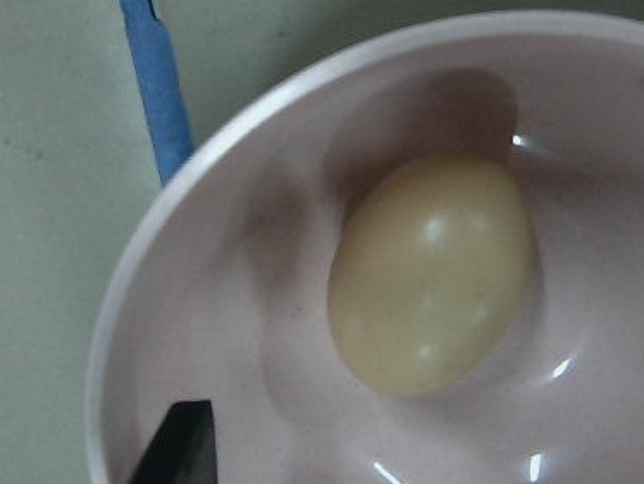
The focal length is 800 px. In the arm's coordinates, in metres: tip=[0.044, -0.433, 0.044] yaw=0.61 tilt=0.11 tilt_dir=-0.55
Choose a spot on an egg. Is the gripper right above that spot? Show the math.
Egg: at (433, 262)
Spot straight below the gripper: (446, 388)
Error right in the picture ≈ -0.002 m
Error up in the picture ≈ 0.028 m
Picture right, in the arm's axes = (cos(yaw), sin(yaw)) = (cos(0.61), sin(0.61)) = (0.820, 0.573)
Picture up, in the arm's axes = (-sin(yaw), cos(yaw)) = (-0.573, 0.820)
Move = error right × picture right + error up × picture up = -0.002 × (0.820, 0.573) + 0.028 × (-0.573, 0.820) = (-0.018, 0.022) m
New position = tip + move = (0.044, -0.433) + (-0.018, 0.022) = (0.026, -0.411) m
Distance to move = √((-0.018)² + 0.022²) = 0.028 m
Lined up (within 0.02 m)? 0.028 ≥ 0.02, so no
